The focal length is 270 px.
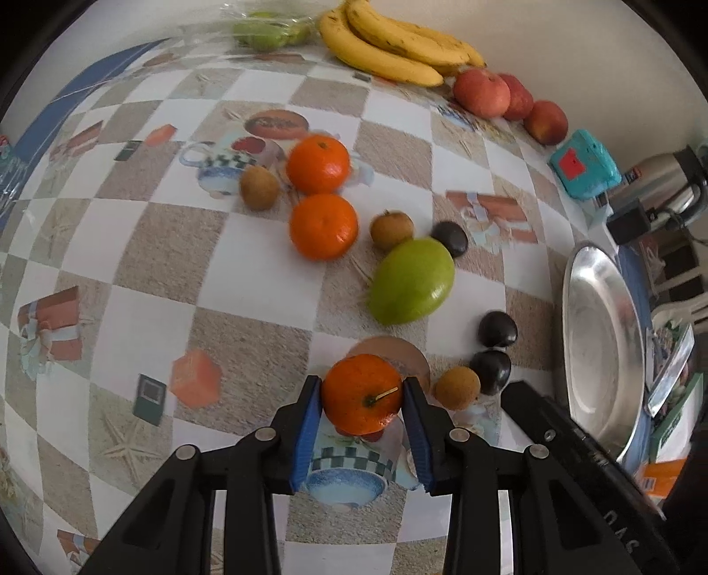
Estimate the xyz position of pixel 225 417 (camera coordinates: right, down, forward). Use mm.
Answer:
(-67, 53, 118)

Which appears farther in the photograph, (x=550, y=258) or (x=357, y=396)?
(x=550, y=258)

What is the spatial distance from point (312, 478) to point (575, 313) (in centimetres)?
26.7

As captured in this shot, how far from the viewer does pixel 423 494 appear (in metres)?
0.13

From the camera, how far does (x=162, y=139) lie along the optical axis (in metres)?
0.14

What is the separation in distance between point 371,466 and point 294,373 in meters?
0.07

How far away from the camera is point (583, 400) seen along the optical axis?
186 mm

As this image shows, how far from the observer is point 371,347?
0.15 metres

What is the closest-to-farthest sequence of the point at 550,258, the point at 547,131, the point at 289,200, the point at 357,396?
the point at 357,396 → the point at 289,200 → the point at 550,258 → the point at 547,131

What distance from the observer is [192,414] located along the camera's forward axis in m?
0.11

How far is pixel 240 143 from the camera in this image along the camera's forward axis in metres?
0.16

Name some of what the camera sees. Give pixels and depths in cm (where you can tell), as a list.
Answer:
- tangerine [362, 394]: 10.8 cm
- kettle [664, 190]
- green mango [412, 281]: 12.9 cm

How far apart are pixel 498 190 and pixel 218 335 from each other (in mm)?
254

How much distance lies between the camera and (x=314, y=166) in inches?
5.40

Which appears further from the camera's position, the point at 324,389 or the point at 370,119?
the point at 370,119

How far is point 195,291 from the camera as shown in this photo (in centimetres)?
13.0

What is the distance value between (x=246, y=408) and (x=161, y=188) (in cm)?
15.6

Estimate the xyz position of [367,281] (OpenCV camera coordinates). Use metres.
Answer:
(0.005, -0.017, 0.157)
